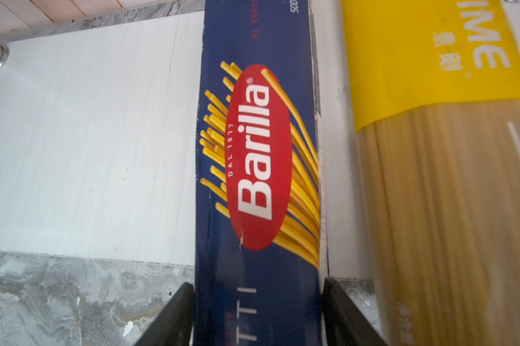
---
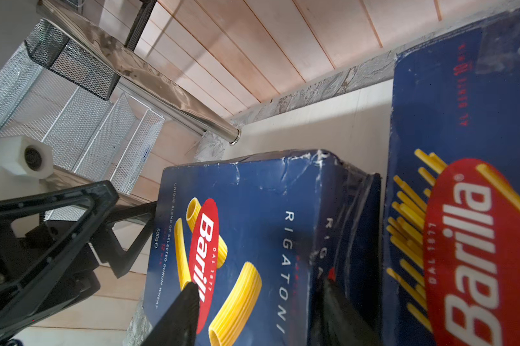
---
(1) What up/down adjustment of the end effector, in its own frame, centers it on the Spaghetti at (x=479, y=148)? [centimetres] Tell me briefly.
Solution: A correction of 5.2 cm up.
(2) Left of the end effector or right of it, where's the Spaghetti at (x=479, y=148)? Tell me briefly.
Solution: Pretty sure it's right.
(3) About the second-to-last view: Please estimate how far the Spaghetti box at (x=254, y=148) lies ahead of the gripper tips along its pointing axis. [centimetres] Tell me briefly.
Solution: 3.2 cm or so.
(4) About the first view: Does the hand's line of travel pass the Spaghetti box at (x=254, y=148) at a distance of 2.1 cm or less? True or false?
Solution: false
